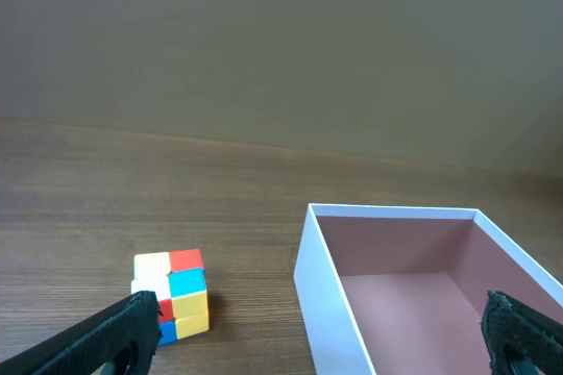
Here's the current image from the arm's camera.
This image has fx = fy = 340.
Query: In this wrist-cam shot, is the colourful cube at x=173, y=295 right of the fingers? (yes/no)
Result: No.
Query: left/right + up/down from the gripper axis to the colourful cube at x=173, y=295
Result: Left by 10.5 cm and down by 10.1 cm.
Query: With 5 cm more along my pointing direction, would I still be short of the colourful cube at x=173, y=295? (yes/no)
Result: Yes.
